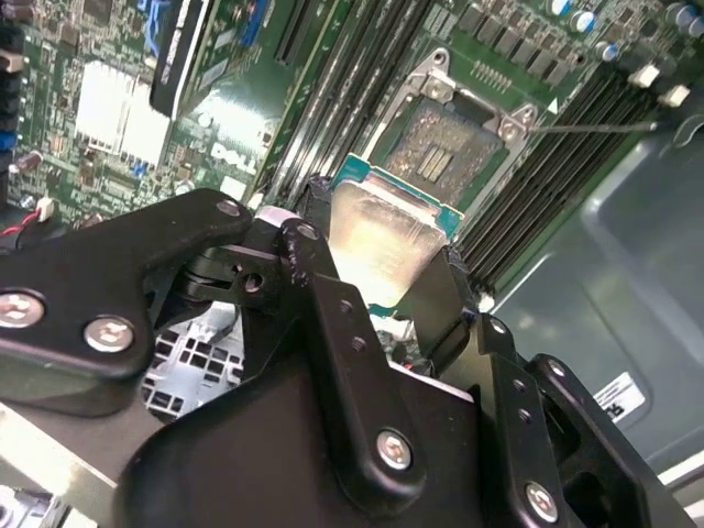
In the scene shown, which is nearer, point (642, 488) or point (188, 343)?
point (642, 488)

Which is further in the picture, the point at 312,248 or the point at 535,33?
the point at 535,33

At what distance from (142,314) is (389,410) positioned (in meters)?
0.04

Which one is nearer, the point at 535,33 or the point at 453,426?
the point at 453,426

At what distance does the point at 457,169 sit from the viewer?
24.2cm

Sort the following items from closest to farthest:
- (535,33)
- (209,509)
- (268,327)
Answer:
1. (209,509)
2. (268,327)
3. (535,33)

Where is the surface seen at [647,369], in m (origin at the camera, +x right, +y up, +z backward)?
(0.126, -0.045, -0.182)

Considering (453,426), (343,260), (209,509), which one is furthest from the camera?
(343,260)

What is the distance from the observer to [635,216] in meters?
0.22

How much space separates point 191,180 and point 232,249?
0.17 meters

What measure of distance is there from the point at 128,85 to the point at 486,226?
208 millimetres

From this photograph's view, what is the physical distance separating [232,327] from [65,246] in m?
0.27

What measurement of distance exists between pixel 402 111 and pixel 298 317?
6.62 inches

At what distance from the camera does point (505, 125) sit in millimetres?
225

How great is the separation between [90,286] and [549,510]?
0.08m

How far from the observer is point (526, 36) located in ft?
0.67

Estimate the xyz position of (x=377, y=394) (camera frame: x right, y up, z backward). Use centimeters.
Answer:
(0.4, -2.1, -6.9)

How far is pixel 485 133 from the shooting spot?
0.755 ft

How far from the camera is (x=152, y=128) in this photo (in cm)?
22.7

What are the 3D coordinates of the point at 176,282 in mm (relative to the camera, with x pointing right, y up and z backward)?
(-39, -4, -97)

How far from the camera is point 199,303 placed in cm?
9.9

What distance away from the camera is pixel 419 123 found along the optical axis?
0.23m

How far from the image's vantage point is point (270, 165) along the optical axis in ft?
0.73
